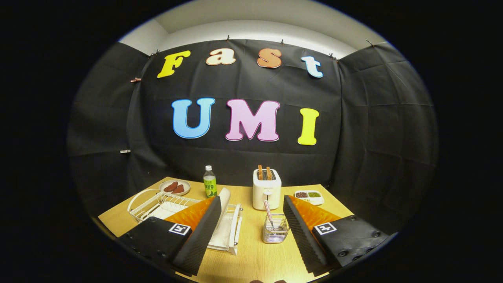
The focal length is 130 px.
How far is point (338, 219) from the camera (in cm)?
7.4
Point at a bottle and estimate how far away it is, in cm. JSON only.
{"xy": [210, 178], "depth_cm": 54.4}
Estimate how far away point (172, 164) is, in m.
0.79
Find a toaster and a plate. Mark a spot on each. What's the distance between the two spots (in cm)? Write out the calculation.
Toaster: at (266, 187), depth ~ 48.5 cm
Plate: at (165, 184), depth ~ 61.9 cm
Difference in the image plane ~ 60.2 cm
Depth difference = 61.9 - 48.5 = 13.4 cm
Distance = sqrt(difference in the image plane**2 + depth difference**2) = sqrt(60.2**2 + 13.4**2) = 61.7 cm
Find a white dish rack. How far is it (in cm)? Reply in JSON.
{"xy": [165, 203], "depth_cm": 43.8}
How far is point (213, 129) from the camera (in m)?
0.77
